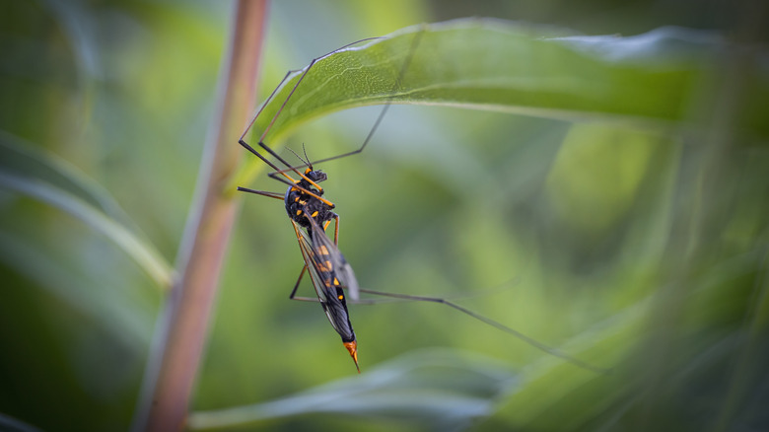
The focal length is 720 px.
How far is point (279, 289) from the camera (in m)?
0.11
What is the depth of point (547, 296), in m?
0.12
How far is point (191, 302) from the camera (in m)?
0.07
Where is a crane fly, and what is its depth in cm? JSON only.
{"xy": [320, 217], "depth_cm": 8.5}
